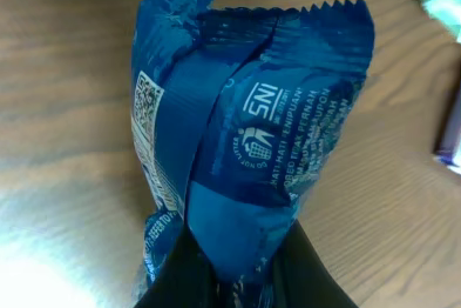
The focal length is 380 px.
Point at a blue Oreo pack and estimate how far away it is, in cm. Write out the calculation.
Pixel: (249, 78)
Endpoints: (216, 271), (258, 8)
Apparent size = sqrt((258 - 216)^2 + (271 - 8)^2) = 266 px
Physical size: about 5.1 cm
Depth = focal length * physical size / apparent size = 380 * 5.1 / 266 = 7.3 cm
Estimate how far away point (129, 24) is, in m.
0.228
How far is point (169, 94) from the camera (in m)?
0.076
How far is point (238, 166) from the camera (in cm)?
6.9
